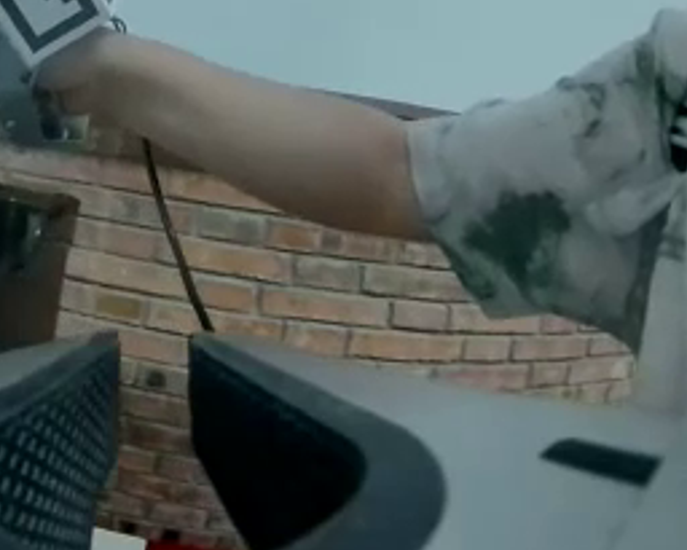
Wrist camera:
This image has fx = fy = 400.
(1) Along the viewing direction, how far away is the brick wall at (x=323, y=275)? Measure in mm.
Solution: Around 748 millimetres.
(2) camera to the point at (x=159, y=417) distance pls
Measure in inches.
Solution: That's 28.4 inches.
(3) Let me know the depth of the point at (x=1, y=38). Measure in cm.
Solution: The depth is 15.0 centimetres.
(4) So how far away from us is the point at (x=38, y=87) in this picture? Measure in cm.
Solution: I'd estimate 19.2 centimetres.
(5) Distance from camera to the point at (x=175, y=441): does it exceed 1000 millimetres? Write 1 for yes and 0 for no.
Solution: 0
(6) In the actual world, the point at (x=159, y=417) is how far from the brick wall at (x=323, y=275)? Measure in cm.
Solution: They're about 39.1 centimetres apart.
